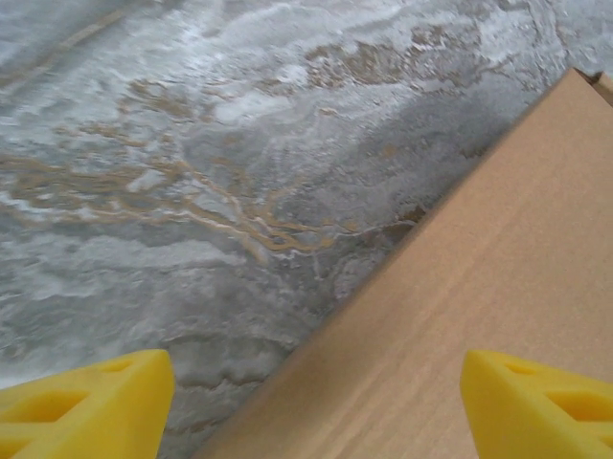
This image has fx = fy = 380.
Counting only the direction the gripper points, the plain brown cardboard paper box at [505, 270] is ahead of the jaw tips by 5 cm.
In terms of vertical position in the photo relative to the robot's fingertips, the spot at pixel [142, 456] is further down.
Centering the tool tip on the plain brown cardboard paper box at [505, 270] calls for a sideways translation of 7 cm right.
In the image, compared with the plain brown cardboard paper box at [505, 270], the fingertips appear lower.
